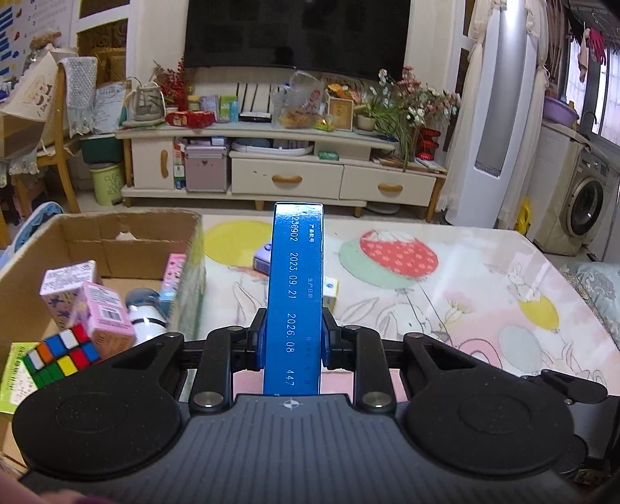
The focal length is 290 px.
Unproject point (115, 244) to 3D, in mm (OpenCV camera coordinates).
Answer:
(-230, -2, 316)

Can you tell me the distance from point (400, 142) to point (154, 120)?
1.261 metres

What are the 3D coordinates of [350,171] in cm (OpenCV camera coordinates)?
(27.0, -36.8, 137.8)

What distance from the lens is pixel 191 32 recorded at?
114.1 centimetres

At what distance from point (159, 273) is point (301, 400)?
0.337m

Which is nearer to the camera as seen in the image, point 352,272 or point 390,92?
point 352,272

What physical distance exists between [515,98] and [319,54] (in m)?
1.084

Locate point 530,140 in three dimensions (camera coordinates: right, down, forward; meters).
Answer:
(1.270, -0.570, 1.089)

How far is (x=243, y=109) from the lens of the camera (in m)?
1.467

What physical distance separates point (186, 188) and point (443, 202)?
139.9 cm

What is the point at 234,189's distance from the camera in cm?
137.1

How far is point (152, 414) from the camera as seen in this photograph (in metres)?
0.050

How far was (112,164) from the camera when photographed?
1.302 meters

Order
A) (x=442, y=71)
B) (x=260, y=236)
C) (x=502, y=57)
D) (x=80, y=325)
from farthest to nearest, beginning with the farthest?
1. (x=442, y=71)
2. (x=502, y=57)
3. (x=260, y=236)
4. (x=80, y=325)

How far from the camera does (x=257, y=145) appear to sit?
4.417 ft

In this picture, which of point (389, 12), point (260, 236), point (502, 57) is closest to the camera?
point (260, 236)

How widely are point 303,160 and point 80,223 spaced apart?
1.153 metres

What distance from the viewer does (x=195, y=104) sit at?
1.295 m

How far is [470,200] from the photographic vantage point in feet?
4.607

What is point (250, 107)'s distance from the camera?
1.464 m

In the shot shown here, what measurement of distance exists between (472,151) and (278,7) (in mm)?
1287

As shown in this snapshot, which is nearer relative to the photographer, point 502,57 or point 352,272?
point 352,272

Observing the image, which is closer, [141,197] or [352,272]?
[352,272]
